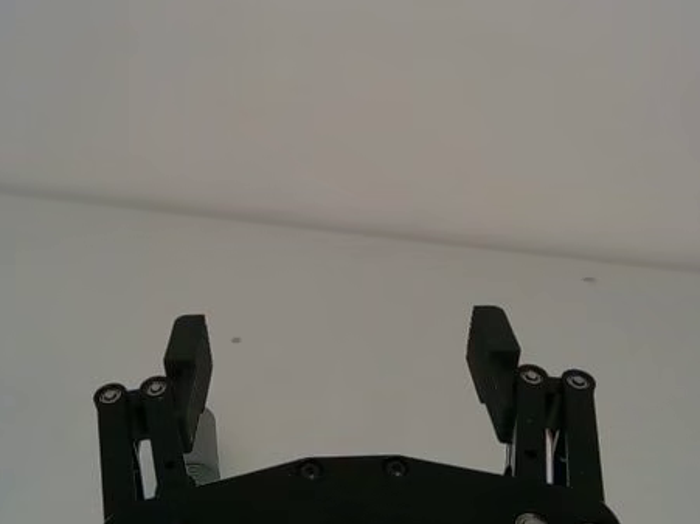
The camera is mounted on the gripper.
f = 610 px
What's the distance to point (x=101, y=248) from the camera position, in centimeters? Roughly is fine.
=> 45
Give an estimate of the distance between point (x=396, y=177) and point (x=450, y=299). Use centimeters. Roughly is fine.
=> 11
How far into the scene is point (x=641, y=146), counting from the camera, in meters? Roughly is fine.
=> 0.44
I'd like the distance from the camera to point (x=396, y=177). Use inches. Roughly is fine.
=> 19
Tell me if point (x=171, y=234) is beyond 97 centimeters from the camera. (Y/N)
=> N
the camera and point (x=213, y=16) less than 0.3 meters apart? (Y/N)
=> N
